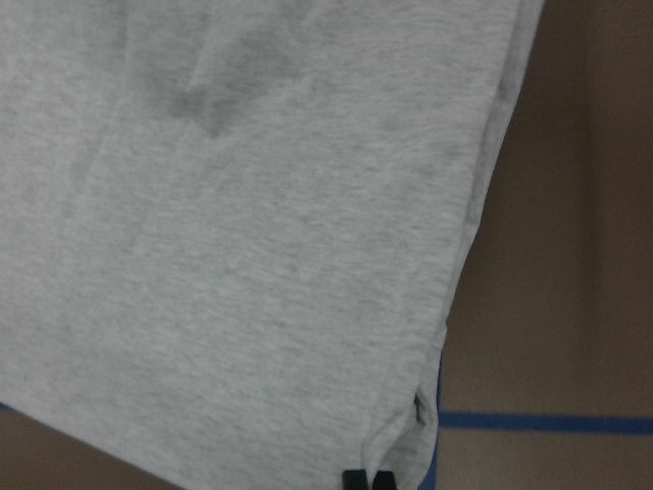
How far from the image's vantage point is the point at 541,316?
0.817 feet

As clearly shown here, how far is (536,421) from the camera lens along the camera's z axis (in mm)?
256

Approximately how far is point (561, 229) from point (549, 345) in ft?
0.20

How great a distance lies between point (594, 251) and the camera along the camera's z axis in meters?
0.24

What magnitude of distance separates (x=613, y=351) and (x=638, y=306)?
0.03m

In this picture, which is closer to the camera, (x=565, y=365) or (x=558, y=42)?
(x=558, y=42)

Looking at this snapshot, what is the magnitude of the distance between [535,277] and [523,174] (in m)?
0.05

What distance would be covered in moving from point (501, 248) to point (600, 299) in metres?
0.06

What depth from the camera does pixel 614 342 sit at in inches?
9.76

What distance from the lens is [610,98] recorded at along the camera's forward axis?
230mm

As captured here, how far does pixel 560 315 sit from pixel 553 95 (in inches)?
4.44

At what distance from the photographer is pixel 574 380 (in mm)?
252

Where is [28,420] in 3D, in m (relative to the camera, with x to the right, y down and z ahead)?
(-0.174, 0.102, 0.272)

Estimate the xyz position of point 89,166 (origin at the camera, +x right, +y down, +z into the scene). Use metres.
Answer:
(-0.121, -0.039, 0.240)

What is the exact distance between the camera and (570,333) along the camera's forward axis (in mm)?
249

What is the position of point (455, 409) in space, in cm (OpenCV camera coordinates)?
(7.0, 9.1, 25.8)

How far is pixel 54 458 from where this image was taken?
27.6 centimetres

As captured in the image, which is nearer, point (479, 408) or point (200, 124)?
point (200, 124)

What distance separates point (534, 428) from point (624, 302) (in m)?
0.08

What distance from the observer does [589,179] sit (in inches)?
9.31
